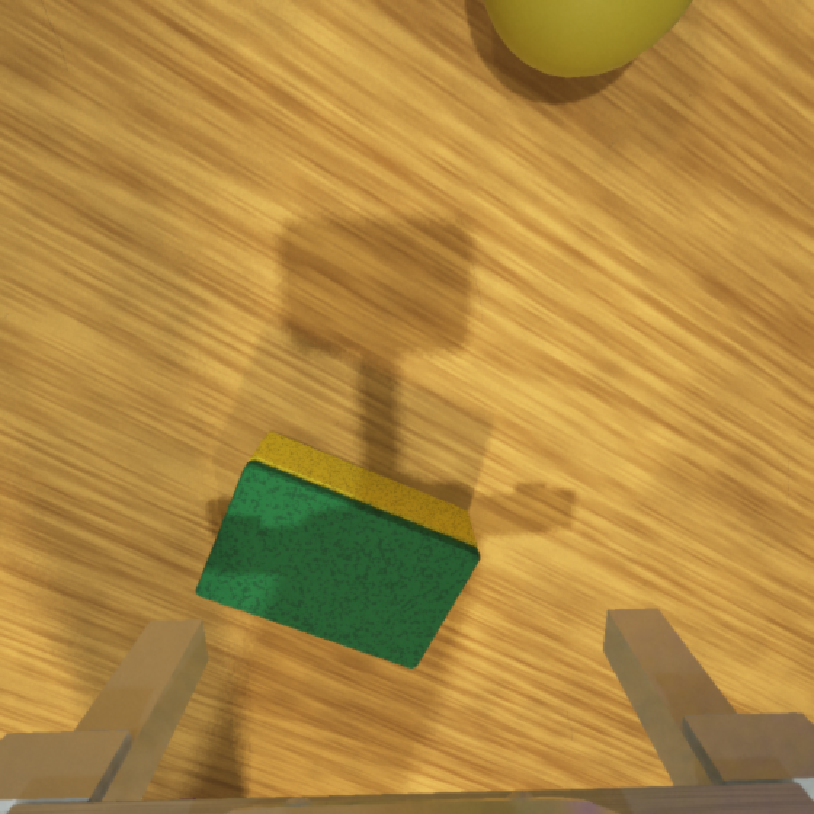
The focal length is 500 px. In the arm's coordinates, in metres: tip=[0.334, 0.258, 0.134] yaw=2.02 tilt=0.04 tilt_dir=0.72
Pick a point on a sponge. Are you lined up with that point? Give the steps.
Sponge: pixel (339, 553)
Going straight down, the gripper lands at: (400, 453)
Error right in the image ≈ -0.026 m
Error up in the image ≈ -0.029 m
Image right, in the arm's axes = (cos(yaw), sin(yaw)) = (cos(2.02), sin(2.02)) = (-0.434, 0.901)
Image up, in the arm's axes = (-sin(yaw), cos(yaw)) = (-0.901, -0.434)
Move = error right * image right + error up * image up = -0.026 * (-0.434, 0.901) + (-0.029) * (-0.901, -0.434) = (0.037, -0.011) m
Goal = tip + move = (0.334, 0.258) + (0.037, -0.011) = (0.371, 0.247) m
Distance to move = sqrt(0.037^2 + (-0.011)^2) = 0.039 m
Lined up (within 0.02 m)? 0.039 >= 0.02, so no
